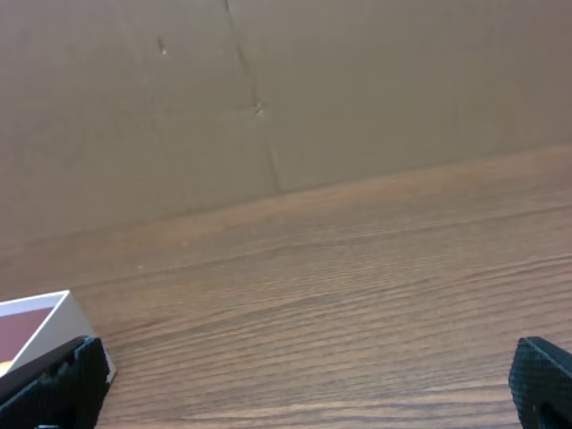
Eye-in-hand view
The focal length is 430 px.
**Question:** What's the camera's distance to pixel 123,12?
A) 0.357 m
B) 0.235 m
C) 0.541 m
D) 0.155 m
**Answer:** C

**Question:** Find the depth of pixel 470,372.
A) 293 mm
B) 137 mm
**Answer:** A

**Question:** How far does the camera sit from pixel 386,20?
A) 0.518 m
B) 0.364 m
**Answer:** A

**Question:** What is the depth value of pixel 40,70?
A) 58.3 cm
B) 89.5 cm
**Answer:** A

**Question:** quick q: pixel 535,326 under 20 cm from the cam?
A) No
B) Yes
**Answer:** A

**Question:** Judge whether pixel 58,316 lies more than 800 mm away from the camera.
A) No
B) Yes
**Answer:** A

